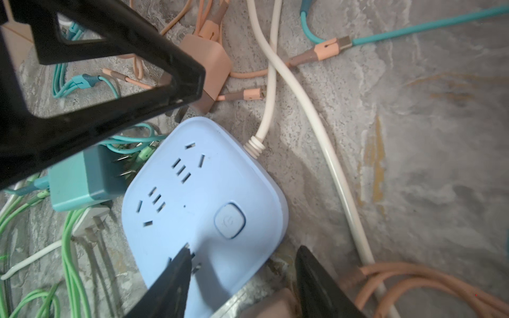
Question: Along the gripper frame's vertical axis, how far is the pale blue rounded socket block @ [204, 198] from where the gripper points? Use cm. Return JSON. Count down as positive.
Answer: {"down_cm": -2.0}

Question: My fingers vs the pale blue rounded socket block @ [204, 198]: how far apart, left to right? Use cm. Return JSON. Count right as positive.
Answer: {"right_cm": -2.1}

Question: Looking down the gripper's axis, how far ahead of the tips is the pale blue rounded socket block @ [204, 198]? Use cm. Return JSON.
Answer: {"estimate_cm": 2.1}

